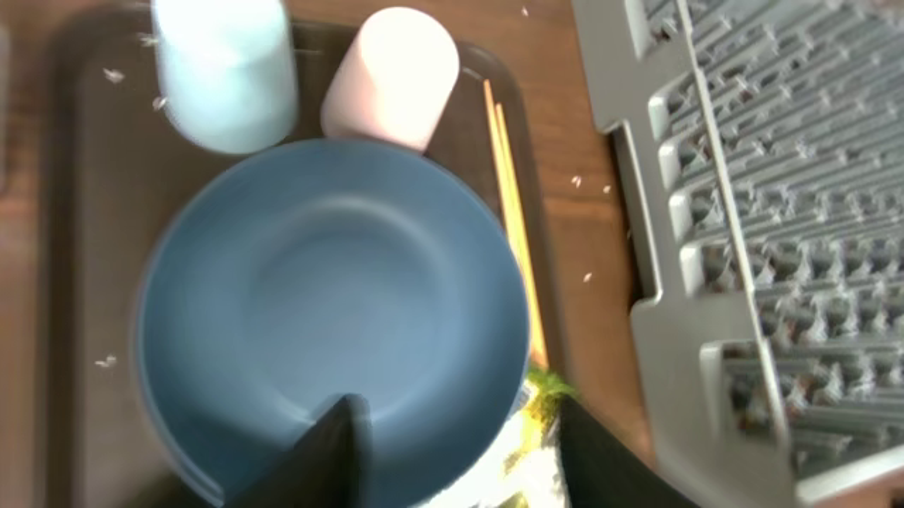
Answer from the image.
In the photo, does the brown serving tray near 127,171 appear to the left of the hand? Yep
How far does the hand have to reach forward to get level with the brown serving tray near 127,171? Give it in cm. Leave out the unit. 18
